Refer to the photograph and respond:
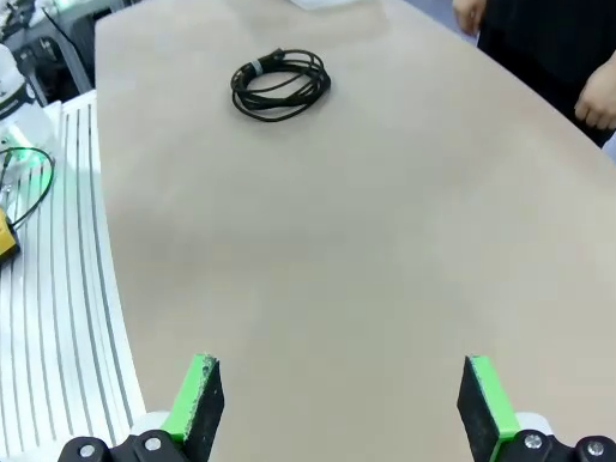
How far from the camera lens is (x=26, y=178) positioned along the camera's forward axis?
77.3 cm

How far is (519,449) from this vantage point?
0.082m

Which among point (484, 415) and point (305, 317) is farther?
point (305, 317)

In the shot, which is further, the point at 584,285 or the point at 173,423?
the point at 584,285

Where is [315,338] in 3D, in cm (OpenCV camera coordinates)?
(0.6, 9.0, 35.8)

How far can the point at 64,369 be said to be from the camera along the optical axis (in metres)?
0.511

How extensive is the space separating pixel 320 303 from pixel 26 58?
2.348 m

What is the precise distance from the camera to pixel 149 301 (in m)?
0.396

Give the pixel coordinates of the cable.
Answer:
(281,81)

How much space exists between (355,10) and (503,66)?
337mm

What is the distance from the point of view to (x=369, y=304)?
1.220ft

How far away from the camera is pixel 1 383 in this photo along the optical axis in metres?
0.500

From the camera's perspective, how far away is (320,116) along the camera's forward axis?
0.540m

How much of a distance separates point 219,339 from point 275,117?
0.999ft

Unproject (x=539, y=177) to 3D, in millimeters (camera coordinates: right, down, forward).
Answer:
(265, -64, 446)

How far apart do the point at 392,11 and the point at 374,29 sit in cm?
9.0

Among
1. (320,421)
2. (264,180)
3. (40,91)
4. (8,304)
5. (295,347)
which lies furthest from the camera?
(40,91)

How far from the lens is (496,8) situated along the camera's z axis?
2.419 ft
